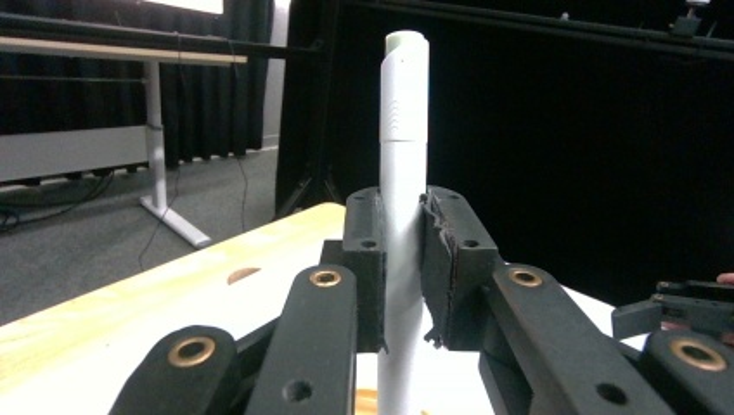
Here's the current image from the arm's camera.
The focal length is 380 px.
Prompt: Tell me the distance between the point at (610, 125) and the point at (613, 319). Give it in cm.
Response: 79.9

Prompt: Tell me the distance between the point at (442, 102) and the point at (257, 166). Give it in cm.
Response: 169.1

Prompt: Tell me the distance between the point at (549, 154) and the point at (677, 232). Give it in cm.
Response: 34.4

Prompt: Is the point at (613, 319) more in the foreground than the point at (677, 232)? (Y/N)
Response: Y.

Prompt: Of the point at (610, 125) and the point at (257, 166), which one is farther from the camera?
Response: point at (257, 166)

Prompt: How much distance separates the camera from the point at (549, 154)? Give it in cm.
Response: 100.7

